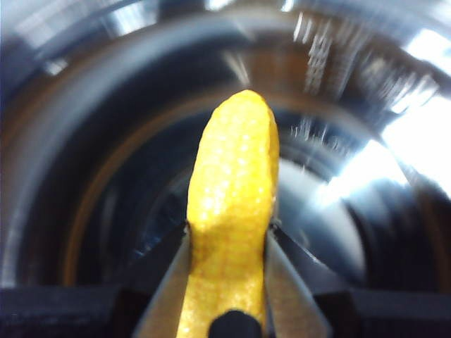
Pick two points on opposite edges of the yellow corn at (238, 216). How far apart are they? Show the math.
True span ≈ 3.1 cm
Endpoints: (187, 211), (269, 219)
Span in the image = √((269 − 187)² + (219 − 211)²) = 82 px
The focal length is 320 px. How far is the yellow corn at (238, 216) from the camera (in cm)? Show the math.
Depth = focal length × true span ÷ span in the image = 320 × 3.1 ÷ 82 = 12.1 cm
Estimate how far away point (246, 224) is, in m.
0.11
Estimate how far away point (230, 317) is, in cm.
10.1
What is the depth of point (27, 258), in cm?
14.7
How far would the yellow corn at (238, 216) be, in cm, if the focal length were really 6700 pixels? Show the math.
Depth = focal length × true span ÷ span in the image = 6700 × 3.1 ÷ 82 = 253.3 cm
